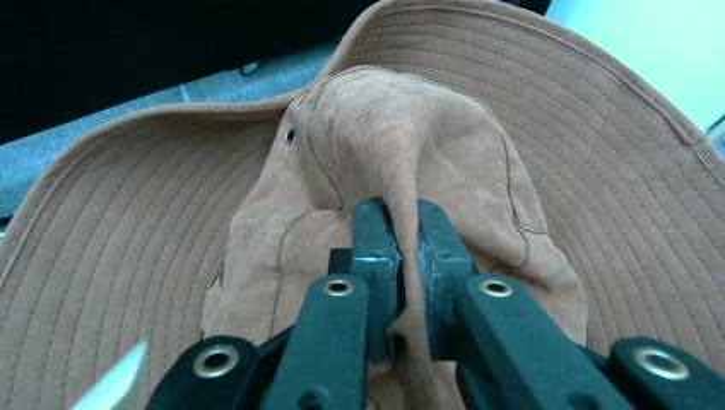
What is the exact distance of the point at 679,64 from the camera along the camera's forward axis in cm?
108.5

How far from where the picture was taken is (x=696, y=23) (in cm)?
99.5
